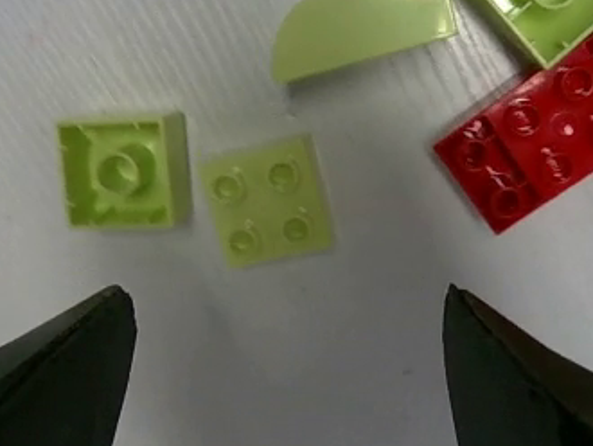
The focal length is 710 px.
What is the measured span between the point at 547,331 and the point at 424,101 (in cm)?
8.3

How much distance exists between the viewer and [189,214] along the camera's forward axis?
0.22 meters

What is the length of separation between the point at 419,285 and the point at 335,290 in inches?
1.05

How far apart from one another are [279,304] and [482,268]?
65 millimetres

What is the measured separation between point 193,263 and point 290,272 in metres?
0.03

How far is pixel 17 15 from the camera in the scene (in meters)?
0.21

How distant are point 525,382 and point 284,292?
0.14 meters

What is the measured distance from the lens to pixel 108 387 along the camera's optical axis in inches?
5.23

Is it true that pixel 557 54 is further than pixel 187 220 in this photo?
No

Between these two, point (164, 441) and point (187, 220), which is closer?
point (187, 220)

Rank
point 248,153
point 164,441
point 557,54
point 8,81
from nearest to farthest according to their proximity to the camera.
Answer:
point 557,54
point 248,153
point 8,81
point 164,441

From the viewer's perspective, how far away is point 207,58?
0.692 ft

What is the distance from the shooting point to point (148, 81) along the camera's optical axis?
21.4cm

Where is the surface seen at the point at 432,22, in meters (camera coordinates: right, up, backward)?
(0.033, 0.049, -0.172)

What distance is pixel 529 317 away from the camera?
22.0 cm

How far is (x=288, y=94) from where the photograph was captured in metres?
0.21

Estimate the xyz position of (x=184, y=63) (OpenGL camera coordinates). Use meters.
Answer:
(-0.034, 0.048, -0.212)

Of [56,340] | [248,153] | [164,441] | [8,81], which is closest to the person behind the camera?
[56,340]

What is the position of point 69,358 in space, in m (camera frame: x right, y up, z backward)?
(-0.036, -0.021, -0.111)

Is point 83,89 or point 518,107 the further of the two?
point 83,89

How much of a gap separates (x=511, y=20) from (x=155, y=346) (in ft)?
0.49

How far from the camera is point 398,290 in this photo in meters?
0.22

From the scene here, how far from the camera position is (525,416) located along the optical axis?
90 millimetres
